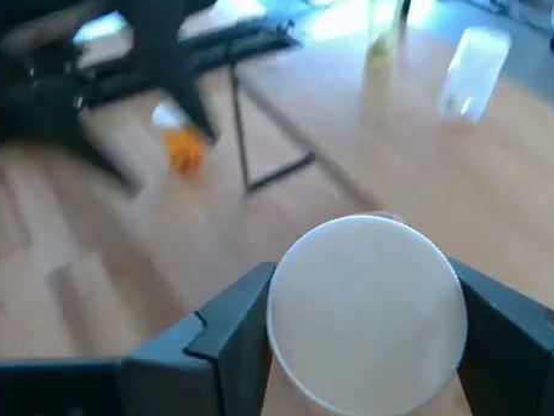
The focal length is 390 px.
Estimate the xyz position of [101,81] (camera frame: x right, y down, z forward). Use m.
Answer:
(-0.232, -0.168, 0.553)

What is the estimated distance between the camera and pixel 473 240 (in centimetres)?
21.8

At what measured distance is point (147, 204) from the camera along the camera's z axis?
43.4 centimetres

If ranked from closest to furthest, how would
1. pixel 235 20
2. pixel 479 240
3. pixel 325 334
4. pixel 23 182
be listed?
pixel 325 334, pixel 479 240, pixel 23 182, pixel 235 20

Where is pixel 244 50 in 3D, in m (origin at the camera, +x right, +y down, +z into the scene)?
(-0.048, -0.242, 0.613)

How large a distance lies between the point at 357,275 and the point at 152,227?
0.357 meters

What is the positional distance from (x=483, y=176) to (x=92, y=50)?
23.64 inches

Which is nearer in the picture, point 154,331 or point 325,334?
point 325,334

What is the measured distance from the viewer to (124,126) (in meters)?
0.516

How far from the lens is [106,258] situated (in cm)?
39.2

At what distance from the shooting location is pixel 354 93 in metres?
0.311

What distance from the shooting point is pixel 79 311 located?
0.358 m

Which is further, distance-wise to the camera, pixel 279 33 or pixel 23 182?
pixel 279 33

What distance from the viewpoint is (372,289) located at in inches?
3.40

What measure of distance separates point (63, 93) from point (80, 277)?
22.8 cm

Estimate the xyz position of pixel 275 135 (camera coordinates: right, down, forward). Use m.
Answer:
(0.000, -0.092, 0.504)

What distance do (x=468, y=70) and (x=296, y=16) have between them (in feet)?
1.763

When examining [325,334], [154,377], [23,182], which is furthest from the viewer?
[23,182]

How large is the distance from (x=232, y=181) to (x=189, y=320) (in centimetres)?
38.6

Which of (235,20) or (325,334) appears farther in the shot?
(235,20)

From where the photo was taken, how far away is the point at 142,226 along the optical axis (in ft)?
1.365

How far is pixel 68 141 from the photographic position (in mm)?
202

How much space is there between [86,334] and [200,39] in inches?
18.23
